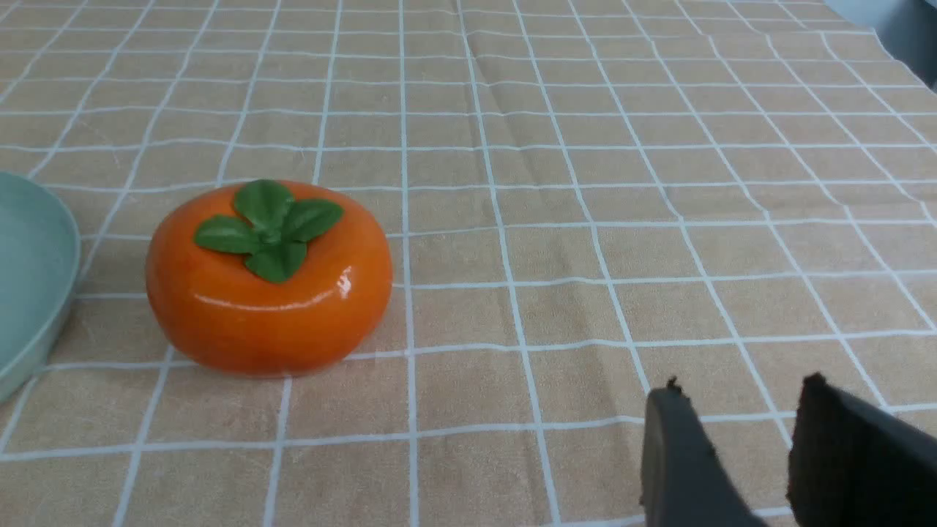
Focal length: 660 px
The physical width of the orange persimmon comes out to nine centimetres.
Between the orange persimmon and the plate, the nearer to the camera turns out to be the orange persimmon.
The estimated distance from the plate at [37, 248] to the orange persimmon at [267, 293] is fifteen centimetres.
